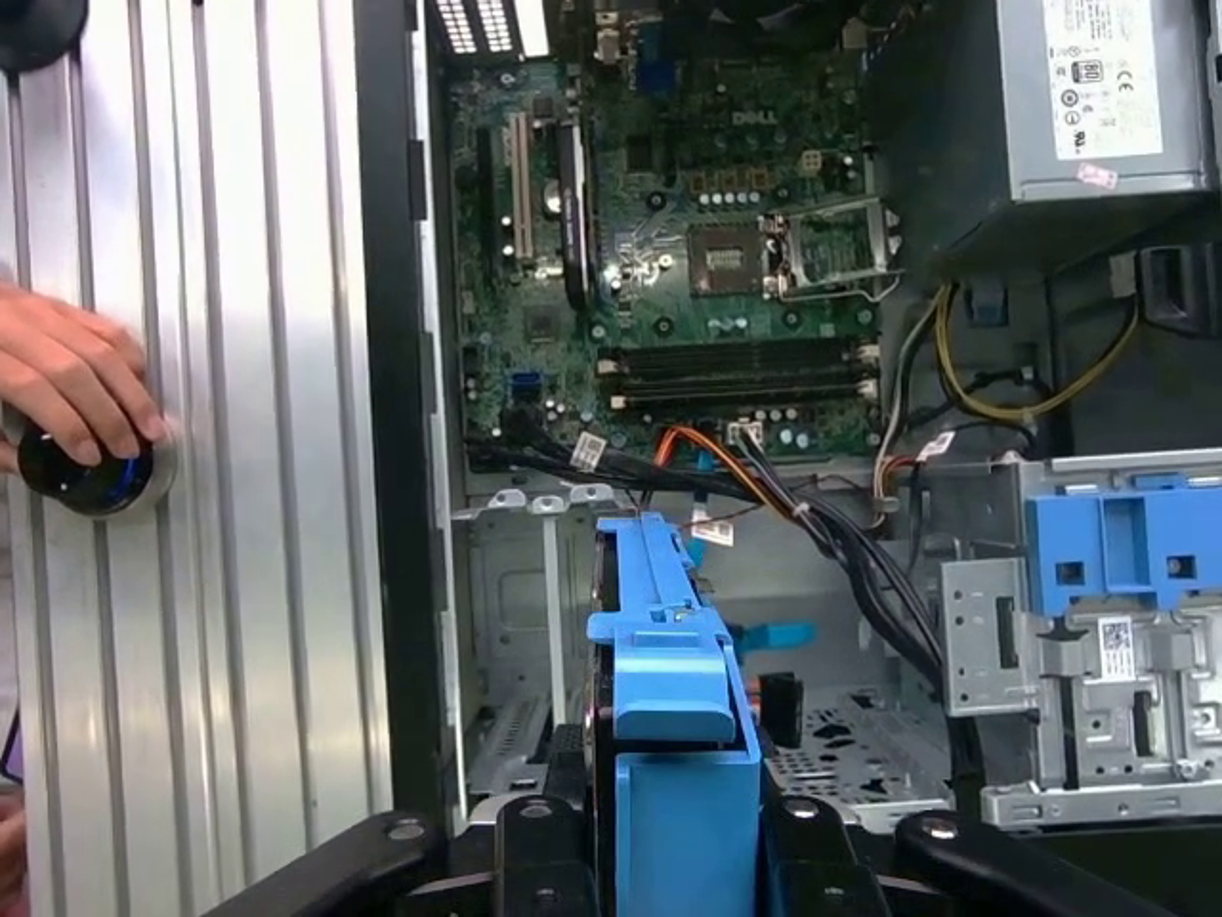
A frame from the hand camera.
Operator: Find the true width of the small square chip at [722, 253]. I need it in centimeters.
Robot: 4.1
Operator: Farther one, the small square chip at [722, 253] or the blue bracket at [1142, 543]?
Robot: small square chip
